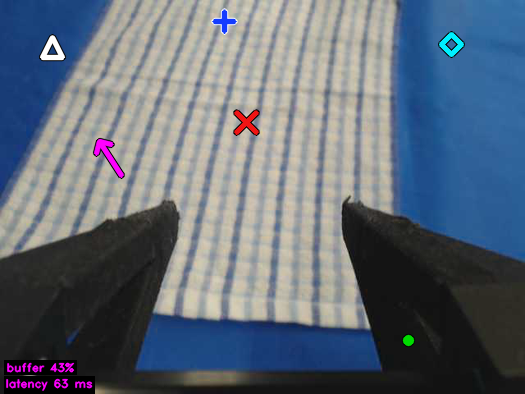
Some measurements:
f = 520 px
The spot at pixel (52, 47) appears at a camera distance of 44.8 centimetres.
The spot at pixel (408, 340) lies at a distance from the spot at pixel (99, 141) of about 31.2 centimetres.
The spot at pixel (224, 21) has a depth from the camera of 47.4 centimetres.
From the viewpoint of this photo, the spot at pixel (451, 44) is 46.2 centimetres away.
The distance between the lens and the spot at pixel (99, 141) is 38.7 centimetres.
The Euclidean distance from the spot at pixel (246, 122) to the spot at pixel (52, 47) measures 18.7 centimetres.
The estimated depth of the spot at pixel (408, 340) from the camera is 12.5 centimetres.
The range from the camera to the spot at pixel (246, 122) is 40.2 centimetres.
